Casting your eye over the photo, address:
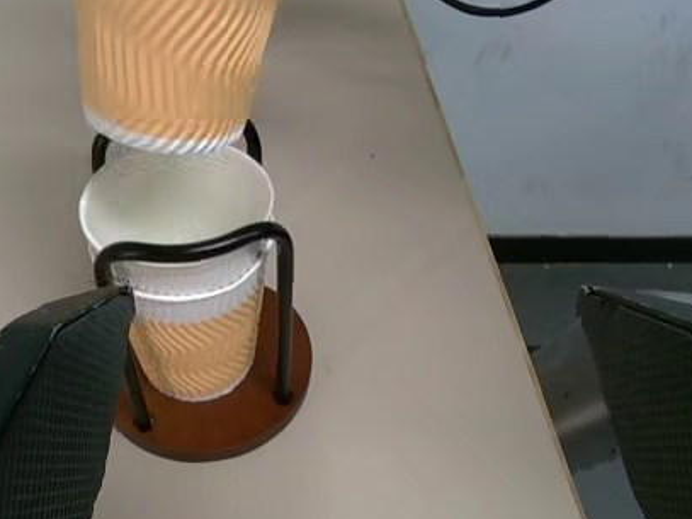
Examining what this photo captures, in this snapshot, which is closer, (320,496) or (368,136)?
(320,496)

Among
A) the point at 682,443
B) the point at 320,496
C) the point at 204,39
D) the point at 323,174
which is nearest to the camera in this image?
the point at 682,443

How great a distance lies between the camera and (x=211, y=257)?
217 millimetres

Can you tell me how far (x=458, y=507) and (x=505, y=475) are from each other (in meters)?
0.028

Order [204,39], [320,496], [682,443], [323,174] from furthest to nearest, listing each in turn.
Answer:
[323,174], [320,496], [204,39], [682,443]

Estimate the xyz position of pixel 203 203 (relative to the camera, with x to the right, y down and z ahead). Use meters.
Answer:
(-0.056, -0.022, 0.258)

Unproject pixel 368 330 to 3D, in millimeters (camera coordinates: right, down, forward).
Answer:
(11, 36, 343)

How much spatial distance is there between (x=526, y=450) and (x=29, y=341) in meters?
0.277

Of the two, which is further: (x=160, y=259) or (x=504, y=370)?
(x=504, y=370)

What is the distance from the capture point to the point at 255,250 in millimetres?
239

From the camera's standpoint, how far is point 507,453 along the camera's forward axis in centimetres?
30.8

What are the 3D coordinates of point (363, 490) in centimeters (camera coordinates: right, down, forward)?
(0.7, 9.9, 28.9)

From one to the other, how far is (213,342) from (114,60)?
11.5 centimetres

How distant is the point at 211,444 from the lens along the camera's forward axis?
0.284m

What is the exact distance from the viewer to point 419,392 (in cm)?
32.3

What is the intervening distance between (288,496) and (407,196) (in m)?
0.197

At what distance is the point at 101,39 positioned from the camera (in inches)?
7.41

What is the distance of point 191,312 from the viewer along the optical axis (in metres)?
0.238

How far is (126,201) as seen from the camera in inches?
9.82

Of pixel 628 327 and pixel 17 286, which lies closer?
pixel 628 327

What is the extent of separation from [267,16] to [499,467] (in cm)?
21.5

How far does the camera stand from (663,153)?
46.89 inches
